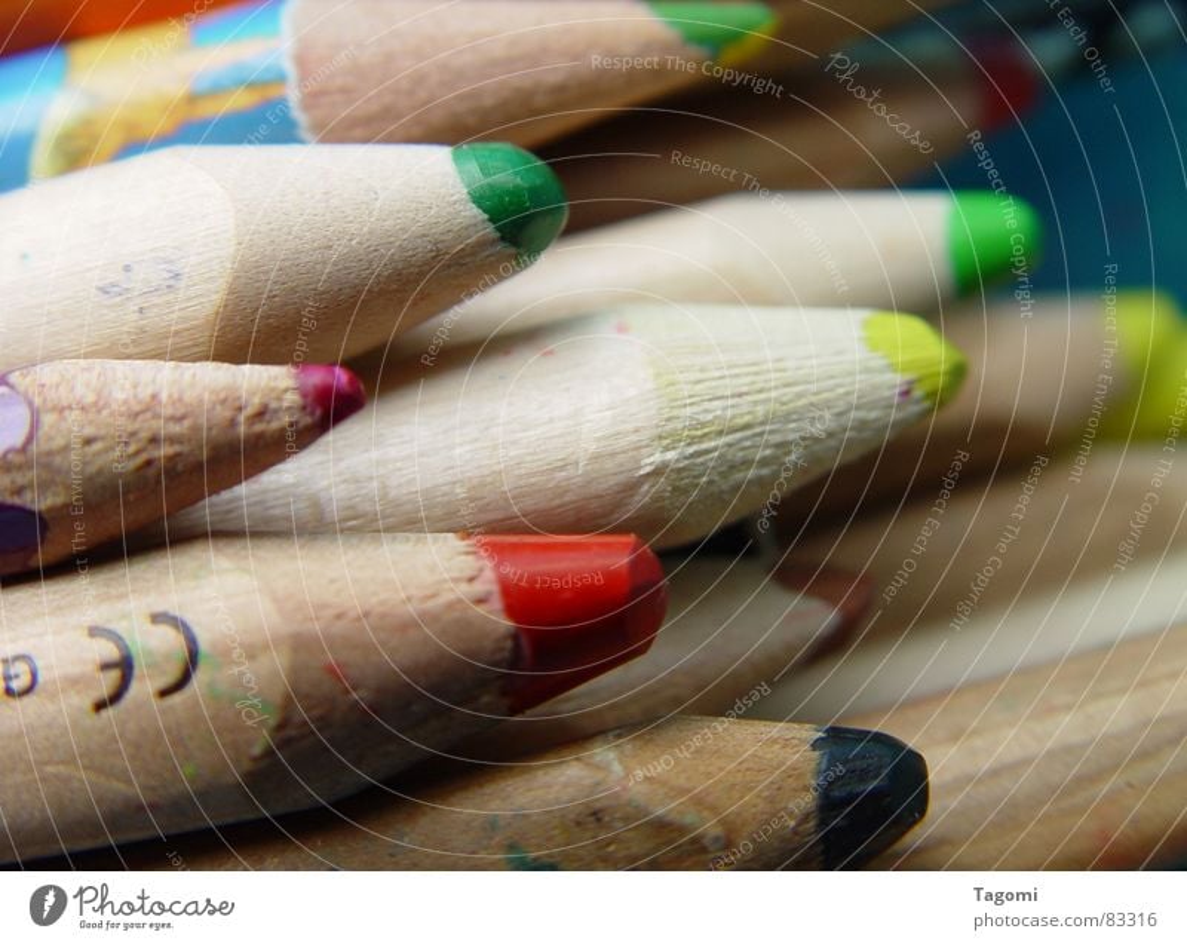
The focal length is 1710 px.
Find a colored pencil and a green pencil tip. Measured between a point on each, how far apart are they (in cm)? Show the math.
Colored pencil: at (612, 806), depth ≈ 8.0 cm
Green pencil tip: at (514, 193), depth ≈ 8.2 cm
Difference in the image plane ≈ 2.9 cm
Depth difference = 8.2 − 8.0 = 0.2 cm
Total distance = √(difference in the image plane² + depth difference²) = √(2.9² + 0.2²) = 2.9 cm
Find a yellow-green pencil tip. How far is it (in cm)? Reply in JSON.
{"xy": [991, 238], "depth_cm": 9.5}
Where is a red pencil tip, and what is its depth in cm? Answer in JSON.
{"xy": [574, 607], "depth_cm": 7.7}
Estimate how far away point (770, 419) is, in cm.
8.3
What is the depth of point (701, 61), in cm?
9.3
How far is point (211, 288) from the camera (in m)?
0.079
